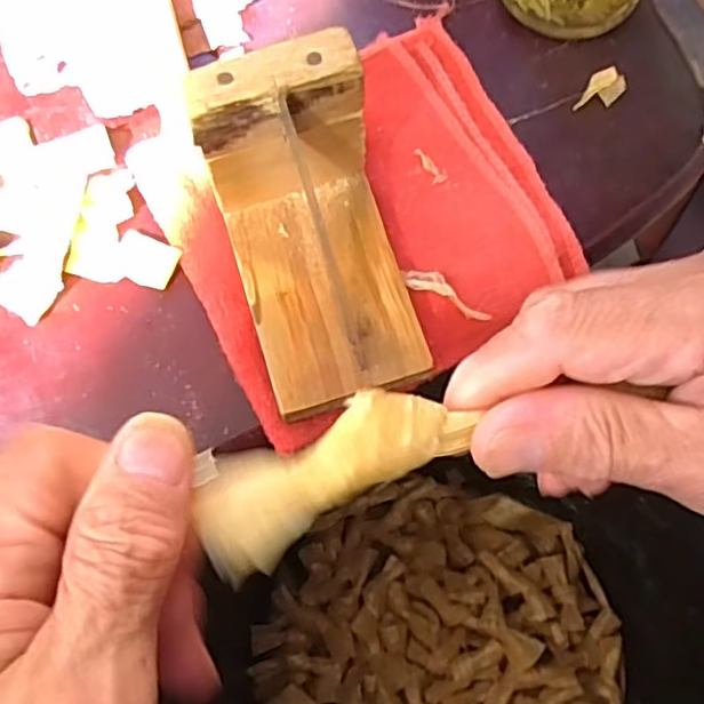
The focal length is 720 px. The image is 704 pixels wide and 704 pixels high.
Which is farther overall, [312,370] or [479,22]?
[479,22]

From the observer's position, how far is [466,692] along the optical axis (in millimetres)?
522

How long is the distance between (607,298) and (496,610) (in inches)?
16.01

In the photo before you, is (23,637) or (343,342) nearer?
(23,637)

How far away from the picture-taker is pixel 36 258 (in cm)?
30.6

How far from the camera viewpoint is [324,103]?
0.25 m

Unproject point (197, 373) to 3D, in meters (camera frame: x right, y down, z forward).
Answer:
(-0.063, 0.009, 0.292)

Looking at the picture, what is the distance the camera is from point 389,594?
54.0cm

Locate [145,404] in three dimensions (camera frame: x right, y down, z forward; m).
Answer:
(-0.083, 0.021, 0.289)

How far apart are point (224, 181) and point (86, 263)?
0.262 ft

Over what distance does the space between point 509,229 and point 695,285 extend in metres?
0.14

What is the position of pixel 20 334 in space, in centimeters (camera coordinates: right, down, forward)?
(-13.7, -0.7, 29.9)

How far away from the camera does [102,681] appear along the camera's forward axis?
132mm

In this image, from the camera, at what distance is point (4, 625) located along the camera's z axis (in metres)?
0.14

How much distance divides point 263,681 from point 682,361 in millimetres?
464

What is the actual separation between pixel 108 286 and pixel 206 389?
6.3cm

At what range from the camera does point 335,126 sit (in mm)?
261

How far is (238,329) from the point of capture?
0.949ft

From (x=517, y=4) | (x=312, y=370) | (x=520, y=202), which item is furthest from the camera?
(x=517, y=4)

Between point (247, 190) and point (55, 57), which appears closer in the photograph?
point (247, 190)

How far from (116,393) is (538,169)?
0.20m

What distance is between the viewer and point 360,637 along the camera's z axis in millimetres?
525

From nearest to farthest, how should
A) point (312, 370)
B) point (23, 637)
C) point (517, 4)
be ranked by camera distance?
point (23, 637) → point (312, 370) → point (517, 4)
